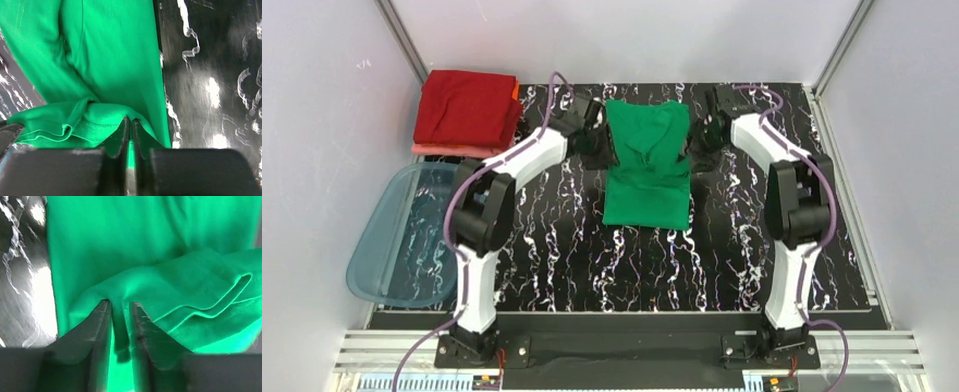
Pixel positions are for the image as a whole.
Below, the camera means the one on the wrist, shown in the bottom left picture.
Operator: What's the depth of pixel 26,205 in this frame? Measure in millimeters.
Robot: 171mm
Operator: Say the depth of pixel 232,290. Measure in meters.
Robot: 0.194m
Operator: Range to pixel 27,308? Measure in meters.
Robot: 0.200m
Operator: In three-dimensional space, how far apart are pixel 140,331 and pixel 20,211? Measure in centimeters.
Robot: 12.9cm
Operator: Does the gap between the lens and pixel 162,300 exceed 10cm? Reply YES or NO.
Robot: YES
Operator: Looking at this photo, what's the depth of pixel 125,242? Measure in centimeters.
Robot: 21.1cm
